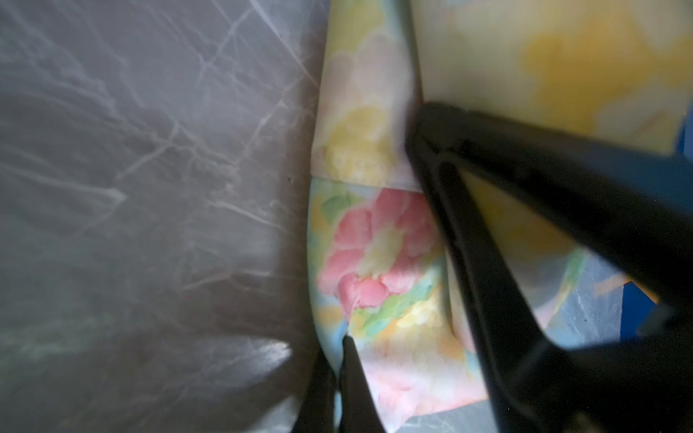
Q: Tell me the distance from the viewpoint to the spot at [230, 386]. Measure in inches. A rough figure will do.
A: It's about 3 inches away.
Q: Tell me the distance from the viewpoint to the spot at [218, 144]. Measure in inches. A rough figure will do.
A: It's about 3 inches away.
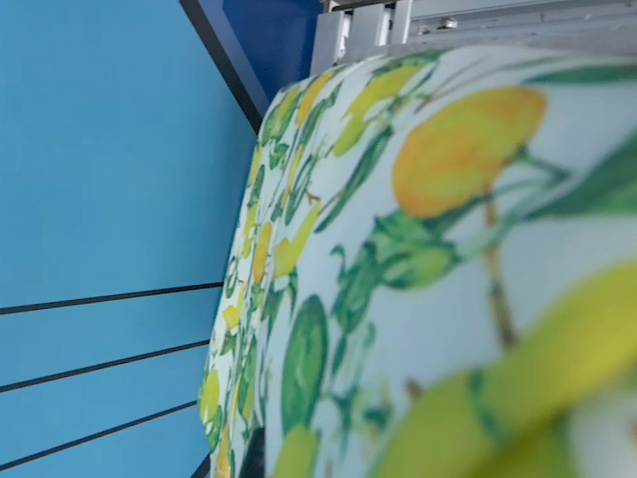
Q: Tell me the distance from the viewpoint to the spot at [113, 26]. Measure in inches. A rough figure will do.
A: It's about 7 inches away.
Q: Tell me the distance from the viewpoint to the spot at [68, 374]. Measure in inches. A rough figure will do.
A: It's about 8 inches away.
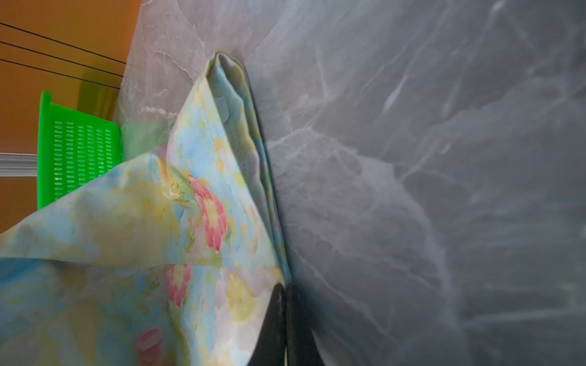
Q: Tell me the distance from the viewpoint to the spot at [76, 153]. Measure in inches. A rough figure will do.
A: It's about 13 inches away.
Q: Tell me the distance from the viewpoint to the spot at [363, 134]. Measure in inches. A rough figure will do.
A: It's about 3 inches away.
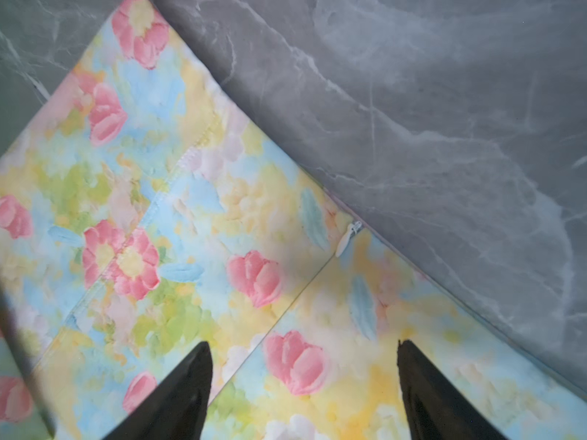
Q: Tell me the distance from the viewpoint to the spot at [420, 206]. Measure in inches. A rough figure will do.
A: It's about 5 inches away.
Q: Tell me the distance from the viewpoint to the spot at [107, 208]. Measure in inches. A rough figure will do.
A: It's about 7 inches away.
